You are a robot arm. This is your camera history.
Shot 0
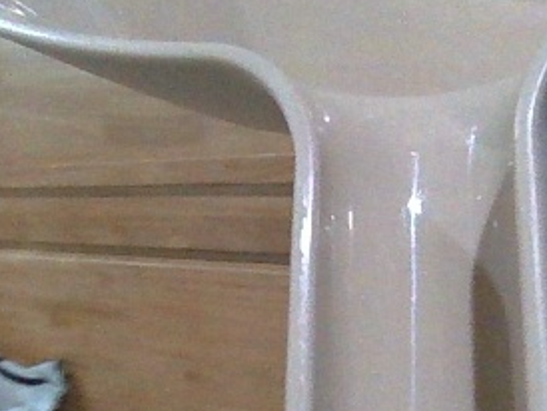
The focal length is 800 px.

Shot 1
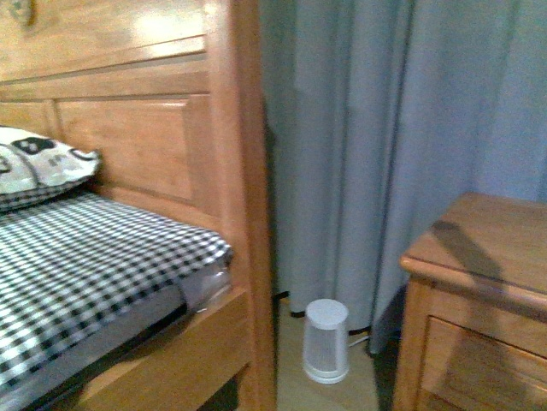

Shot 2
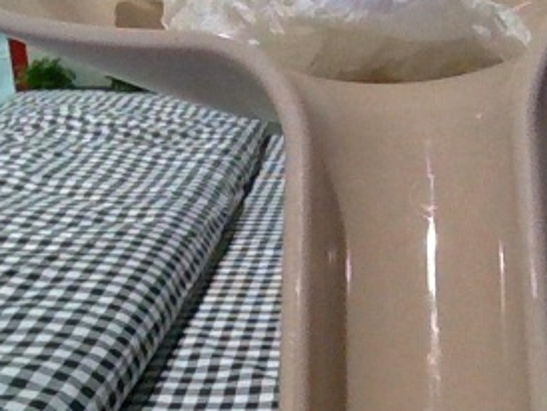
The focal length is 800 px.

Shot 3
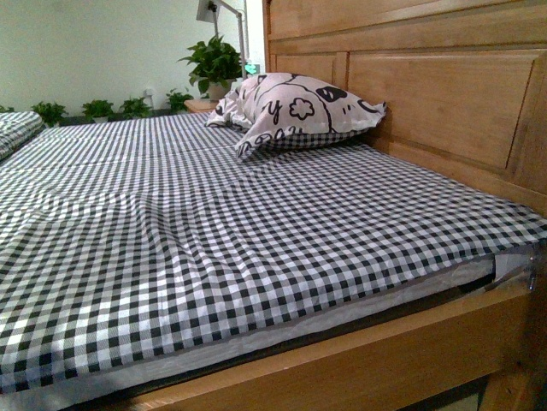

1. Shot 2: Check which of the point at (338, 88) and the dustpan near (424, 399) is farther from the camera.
the point at (338, 88)
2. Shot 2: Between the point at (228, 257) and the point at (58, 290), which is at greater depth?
the point at (228, 257)
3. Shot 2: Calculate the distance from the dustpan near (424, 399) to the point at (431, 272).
15 millimeters
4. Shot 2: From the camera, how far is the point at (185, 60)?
103 millimeters
